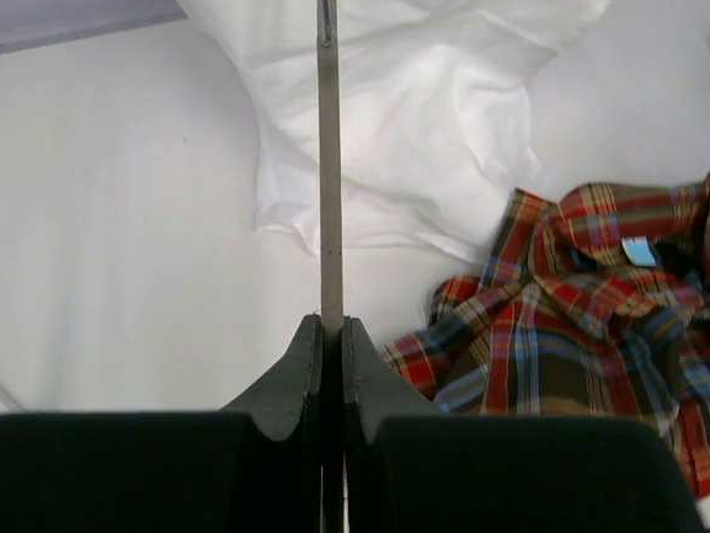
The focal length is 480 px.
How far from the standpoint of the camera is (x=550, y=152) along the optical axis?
55.9cm

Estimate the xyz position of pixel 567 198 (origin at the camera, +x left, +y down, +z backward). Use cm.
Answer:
(-19.6, -6.2, -44.6)

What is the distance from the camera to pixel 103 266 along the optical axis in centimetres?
50.9

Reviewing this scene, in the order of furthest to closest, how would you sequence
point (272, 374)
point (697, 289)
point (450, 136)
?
point (450, 136), point (697, 289), point (272, 374)

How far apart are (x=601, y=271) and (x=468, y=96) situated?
21.7 cm

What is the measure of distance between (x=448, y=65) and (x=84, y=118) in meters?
0.434

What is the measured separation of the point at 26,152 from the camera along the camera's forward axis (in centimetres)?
55.7

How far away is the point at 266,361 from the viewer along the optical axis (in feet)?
1.563

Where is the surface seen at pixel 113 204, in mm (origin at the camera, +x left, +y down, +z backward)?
(273, -70, -534)

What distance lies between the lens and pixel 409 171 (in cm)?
46.8

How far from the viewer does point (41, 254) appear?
514mm

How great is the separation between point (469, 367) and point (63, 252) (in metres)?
0.442

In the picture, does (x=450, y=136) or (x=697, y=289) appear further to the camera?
(x=450, y=136)

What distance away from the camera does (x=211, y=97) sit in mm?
583

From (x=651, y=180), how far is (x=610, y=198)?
0.559 ft

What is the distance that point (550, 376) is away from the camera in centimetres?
40.0

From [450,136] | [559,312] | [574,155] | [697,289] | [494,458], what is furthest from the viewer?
[574,155]

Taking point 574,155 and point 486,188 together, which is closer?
point 486,188

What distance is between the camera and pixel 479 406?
1.340 ft

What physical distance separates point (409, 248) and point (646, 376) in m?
0.244

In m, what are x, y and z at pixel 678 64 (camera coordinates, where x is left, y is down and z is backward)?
(-0.403, -0.251, -0.603)

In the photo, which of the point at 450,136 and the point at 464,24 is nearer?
the point at 464,24

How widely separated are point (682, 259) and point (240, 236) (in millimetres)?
420
